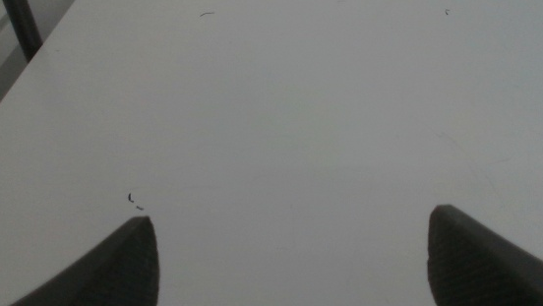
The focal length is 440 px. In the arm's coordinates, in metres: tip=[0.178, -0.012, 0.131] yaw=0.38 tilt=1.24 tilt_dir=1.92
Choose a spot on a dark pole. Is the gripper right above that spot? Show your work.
Dark pole: pixel (12, 6)
Spot straight below the gripper: below the picture
Gap right in the picture: about -0.224 m
Gap up in the picture: about 0.288 m
Picture right, in the arm's axes = (cos(yaw), sin(yaw)) = (cos(0.38), sin(0.38)) = (0.929, 0.371)
Picture up, in the arm's axes = (-sin(yaw), cos(yaw)) = (-0.371, 0.929)
Move = gap right * picture right + gap up * picture up = -0.224 * (0.929, 0.371) + 0.288 * (-0.371, 0.929) = (-0.315, 0.184) m
Goal = tip + move = (0.178, -0.012) + (-0.315, 0.184) = (-0.137, 0.172) m
Distance to move = sqrt((-0.315)^2 + 0.184^2) = 0.365 m
Lined up (within 0.02 m)? 0.365 >= 0.02, so no
